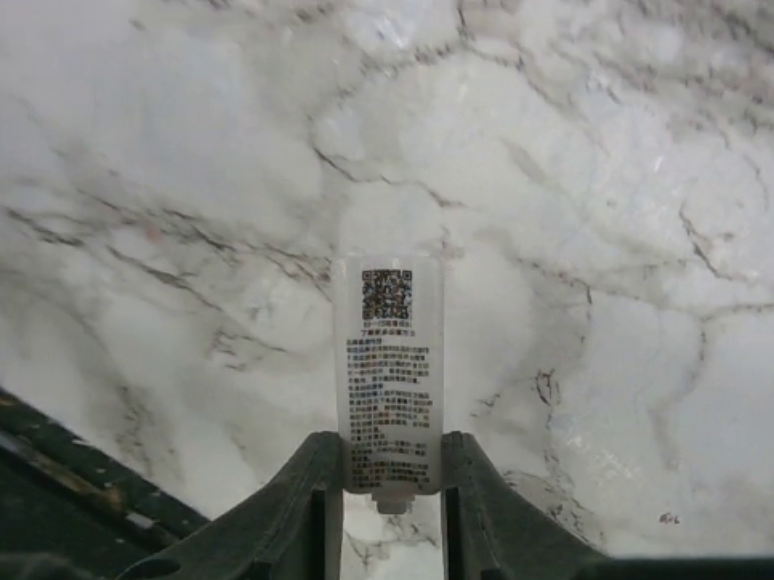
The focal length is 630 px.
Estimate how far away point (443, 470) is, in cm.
13.9
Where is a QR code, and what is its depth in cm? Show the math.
Position in the image: (387, 287)
Opposite edges: (362, 294), (411, 294)
Size in pixels = 411 - 362 = 49 px
Actual size ~ 1.0 cm
Depth = focal length * actual size / size in pixels = 630 * 1.0 / 49 = 12.9 cm
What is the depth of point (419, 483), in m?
0.146
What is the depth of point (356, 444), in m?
0.143
